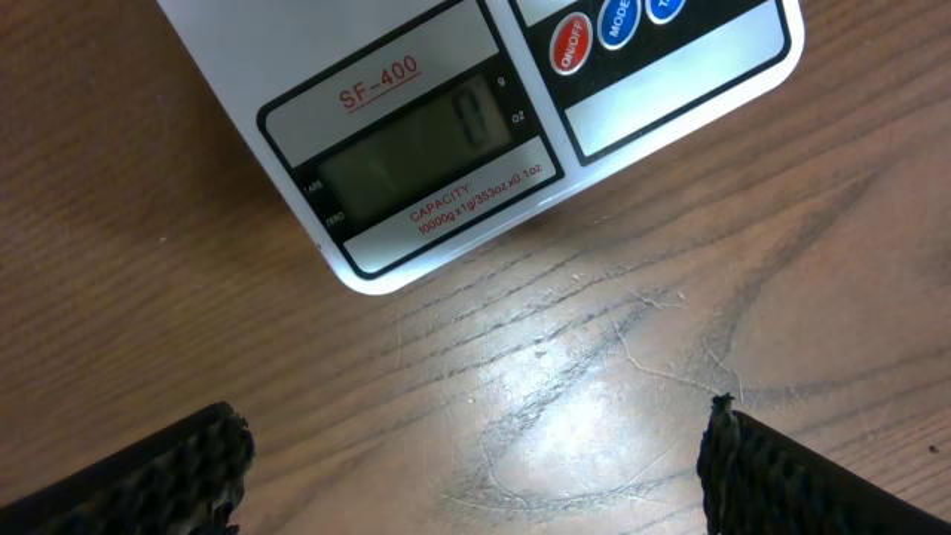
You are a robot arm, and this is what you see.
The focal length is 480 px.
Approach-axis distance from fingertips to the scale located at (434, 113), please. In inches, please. 2.6 inches
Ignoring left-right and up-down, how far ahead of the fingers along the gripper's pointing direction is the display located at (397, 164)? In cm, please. 6.4 centimeters
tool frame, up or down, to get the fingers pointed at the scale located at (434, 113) up
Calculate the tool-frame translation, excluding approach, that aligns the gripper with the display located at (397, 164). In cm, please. left: 2.2 centimeters, up: 3.9 centimeters
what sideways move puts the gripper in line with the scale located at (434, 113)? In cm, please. left: 1.1 centimeters
